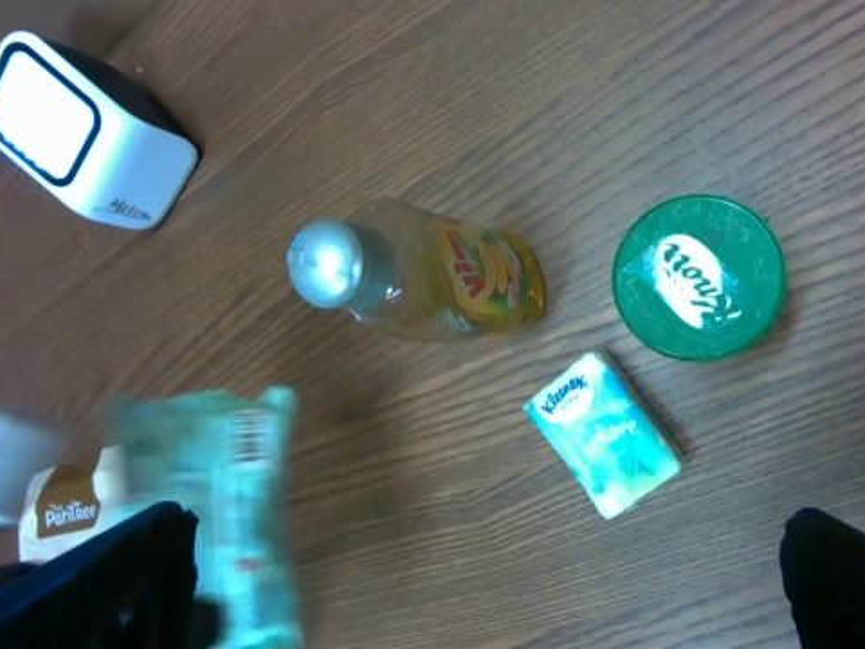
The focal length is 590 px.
Relative to the shiny silver cap at x=325, y=253, does the gripper go away from or toward it when sliding slightly left in the camera's view? Answer: Toward.
If an outpainting tool extended the scene outward past the bottle at x=433, y=278, away from the lid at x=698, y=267, which border would grow, left or right? Answer: Left.
Sliding the lid straight sideways in the image until it meets the shiny silver cap at x=325, y=253, which direction would it travel: left or right? Answer: Left.
Towing the shiny silver cap at x=325, y=253 and the packet at x=610, y=442 away from the lens together, is the shiny silver cap at x=325, y=253 the trailing one? Answer: Yes.
Taking the gripper as zero, is the packet at x=610, y=442's sideways error toward the camera's right or left? Answer: Right.
A point further along the ray from the bottle at x=433, y=278 past the packet at x=610, y=442 lies on which side of the packet at x=610, y=442, left or right? Answer: Right.
